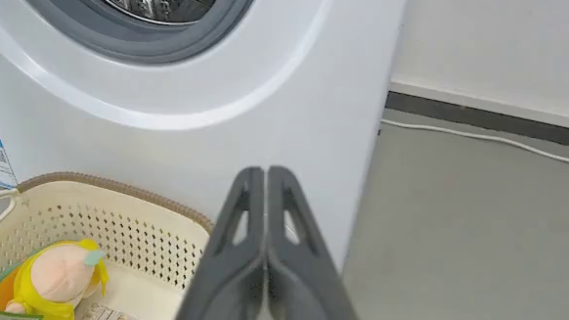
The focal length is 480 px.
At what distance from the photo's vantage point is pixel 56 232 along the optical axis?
66.6cm

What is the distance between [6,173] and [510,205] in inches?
34.08

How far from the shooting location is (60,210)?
65.2cm

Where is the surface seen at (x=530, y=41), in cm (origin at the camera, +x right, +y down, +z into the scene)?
(46.3, -22.4, 93.0)

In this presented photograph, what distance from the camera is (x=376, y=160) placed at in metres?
0.964

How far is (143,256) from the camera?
0.671m

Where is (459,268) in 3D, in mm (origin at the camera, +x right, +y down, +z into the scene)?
(271, 168, 767)

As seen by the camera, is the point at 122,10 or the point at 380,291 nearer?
the point at 122,10

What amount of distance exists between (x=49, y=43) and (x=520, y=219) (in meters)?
0.796

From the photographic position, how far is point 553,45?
3.019 ft

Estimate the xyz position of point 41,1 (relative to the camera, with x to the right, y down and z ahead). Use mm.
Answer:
(-287, -187, 545)

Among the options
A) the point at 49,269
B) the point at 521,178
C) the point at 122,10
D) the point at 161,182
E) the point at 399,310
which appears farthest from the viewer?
the point at 521,178

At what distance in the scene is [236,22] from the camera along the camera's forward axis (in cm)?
49.1

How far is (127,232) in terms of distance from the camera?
0.659 meters

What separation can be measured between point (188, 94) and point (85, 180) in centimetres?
20.0

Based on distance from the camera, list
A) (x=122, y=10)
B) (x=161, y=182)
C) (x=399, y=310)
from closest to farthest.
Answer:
(x=122, y=10)
(x=161, y=182)
(x=399, y=310)

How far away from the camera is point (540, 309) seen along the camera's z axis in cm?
71.7

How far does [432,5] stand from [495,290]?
1.751 ft

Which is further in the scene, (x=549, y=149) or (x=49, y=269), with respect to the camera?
(x=549, y=149)

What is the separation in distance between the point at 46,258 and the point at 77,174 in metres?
0.128

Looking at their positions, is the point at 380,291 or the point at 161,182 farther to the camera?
the point at 380,291

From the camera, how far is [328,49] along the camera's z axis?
0.453 metres

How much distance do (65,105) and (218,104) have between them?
0.216 meters
